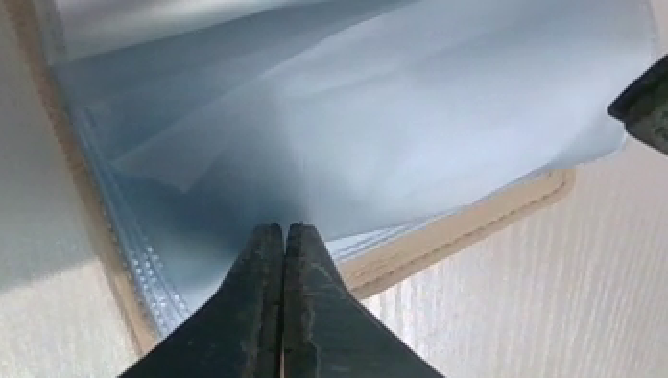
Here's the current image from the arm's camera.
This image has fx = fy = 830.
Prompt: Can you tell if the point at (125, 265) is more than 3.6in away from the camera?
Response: Yep

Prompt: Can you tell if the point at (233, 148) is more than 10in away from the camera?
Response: Nope

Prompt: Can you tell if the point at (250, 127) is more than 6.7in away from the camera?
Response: Nope

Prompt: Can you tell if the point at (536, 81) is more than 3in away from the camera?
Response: Yep

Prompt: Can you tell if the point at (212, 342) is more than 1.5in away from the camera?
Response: Yep

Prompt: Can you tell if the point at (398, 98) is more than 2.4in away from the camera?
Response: Yep

